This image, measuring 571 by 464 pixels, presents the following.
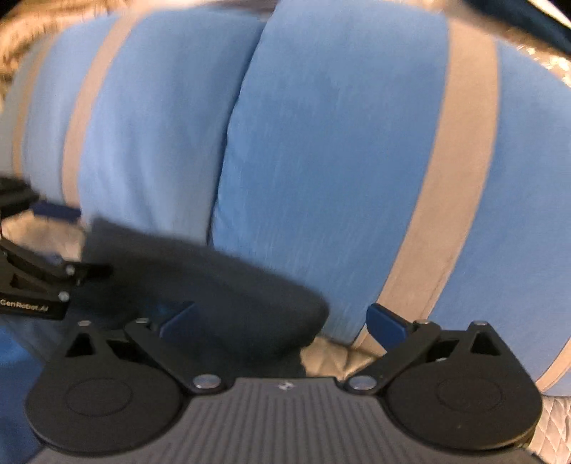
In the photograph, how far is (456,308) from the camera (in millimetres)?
156

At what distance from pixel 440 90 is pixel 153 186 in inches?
9.30

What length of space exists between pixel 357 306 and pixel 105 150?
10.44 inches

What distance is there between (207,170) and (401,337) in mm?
192

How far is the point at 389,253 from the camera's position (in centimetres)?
16.7

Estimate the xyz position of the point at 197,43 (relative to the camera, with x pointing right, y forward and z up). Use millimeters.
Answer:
(-79, 181, 179)

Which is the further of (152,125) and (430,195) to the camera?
(152,125)

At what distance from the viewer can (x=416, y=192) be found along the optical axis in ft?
0.500

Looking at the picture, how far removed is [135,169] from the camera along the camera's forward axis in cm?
20.5

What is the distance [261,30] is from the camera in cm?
18.2

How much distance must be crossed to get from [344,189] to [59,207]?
1.111ft

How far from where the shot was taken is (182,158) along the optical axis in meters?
0.205

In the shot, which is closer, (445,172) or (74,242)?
(445,172)

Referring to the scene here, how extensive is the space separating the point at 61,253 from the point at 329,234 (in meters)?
0.316

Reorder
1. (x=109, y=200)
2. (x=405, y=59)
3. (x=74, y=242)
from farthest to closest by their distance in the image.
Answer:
(x=74, y=242)
(x=109, y=200)
(x=405, y=59)

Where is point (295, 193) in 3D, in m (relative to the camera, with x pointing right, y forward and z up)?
(0.007, 0.184, 0.033)

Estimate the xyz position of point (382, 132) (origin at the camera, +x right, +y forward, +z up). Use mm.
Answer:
(62, 153, 70)

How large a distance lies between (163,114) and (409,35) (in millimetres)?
208

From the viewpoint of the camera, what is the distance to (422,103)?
140 millimetres

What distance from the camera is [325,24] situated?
153mm

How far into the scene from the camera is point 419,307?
0.167 metres

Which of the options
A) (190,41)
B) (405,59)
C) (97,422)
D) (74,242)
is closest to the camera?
(97,422)
